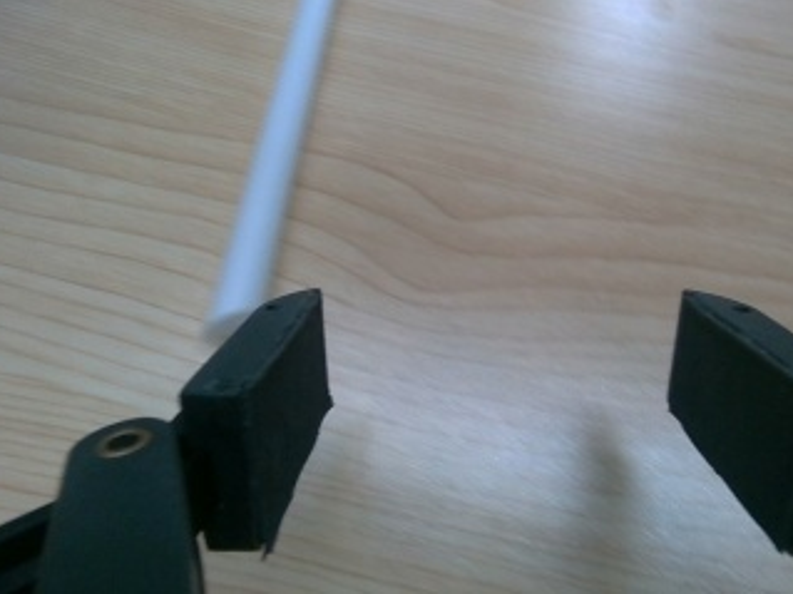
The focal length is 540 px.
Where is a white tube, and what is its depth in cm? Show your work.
Pixel: (242, 289)
Edge pixels: (253, 164), (294, 176)
Apparent size = √((294 − 253)² + (176 − 164)²) = 43 px
Actual size ≈ 1.1 cm
Depth = focal length × actual size / apparent size = 540 × 1.1 / 43 = 13.8 cm
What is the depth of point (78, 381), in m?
0.126
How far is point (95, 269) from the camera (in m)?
0.141
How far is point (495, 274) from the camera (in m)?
0.144
